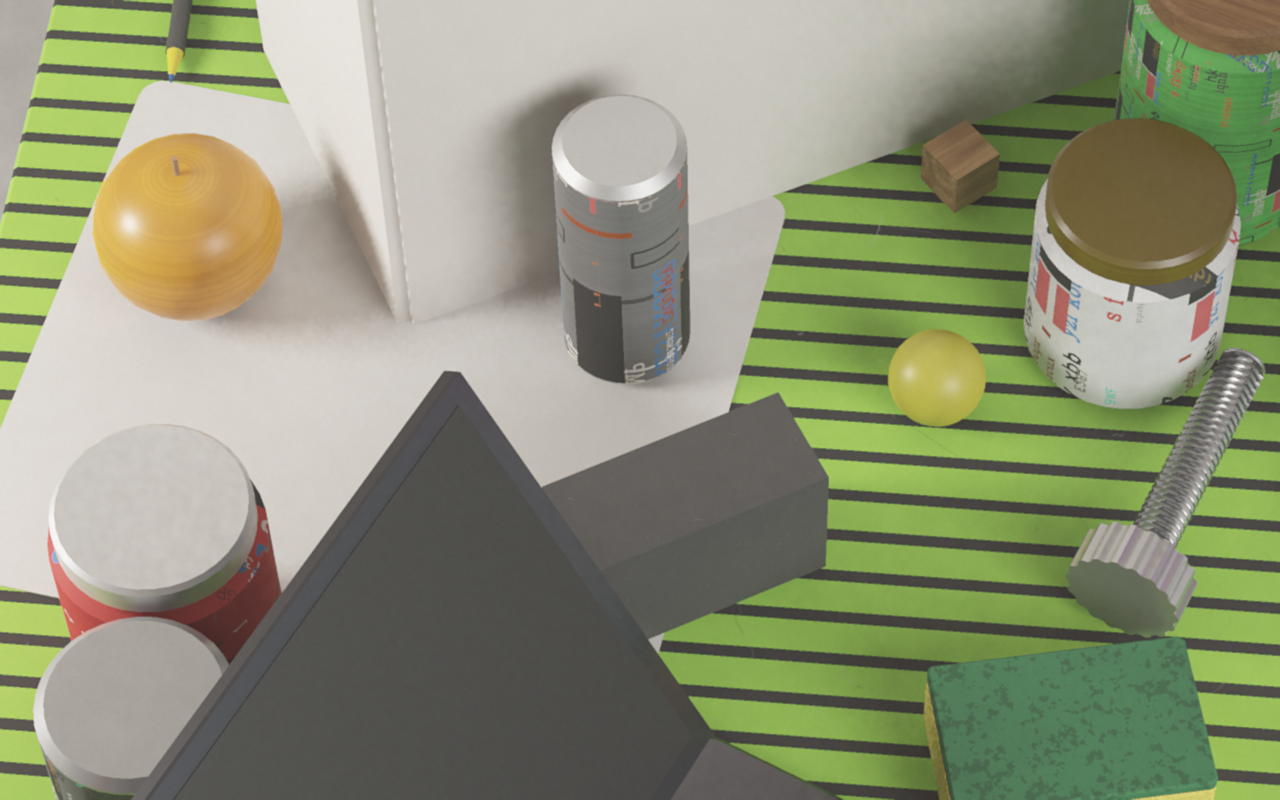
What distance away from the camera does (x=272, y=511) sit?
157.5 centimetres

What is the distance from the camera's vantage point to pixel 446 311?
1628 millimetres

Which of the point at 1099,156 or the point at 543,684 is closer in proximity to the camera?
the point at 543,684

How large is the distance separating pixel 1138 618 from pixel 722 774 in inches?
7.00

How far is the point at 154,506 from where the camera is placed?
143.9 cm

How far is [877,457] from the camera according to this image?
5.197 ft

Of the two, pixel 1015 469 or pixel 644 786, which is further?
pixel 1015 469

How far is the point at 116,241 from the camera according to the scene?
1583 millimetres

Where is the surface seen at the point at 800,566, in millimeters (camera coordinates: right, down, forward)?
(64, 67, 1545)

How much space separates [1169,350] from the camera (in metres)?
1.557

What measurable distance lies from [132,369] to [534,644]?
0.919 ft

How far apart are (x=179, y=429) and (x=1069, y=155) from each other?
37.2 centimetres

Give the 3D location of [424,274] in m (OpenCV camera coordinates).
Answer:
(-0.089, -0.052, 1.601)

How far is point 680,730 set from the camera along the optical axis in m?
1.484

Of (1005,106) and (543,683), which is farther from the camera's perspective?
(1005,106)

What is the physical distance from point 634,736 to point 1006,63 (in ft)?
1.208

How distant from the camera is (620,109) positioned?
4.979ft
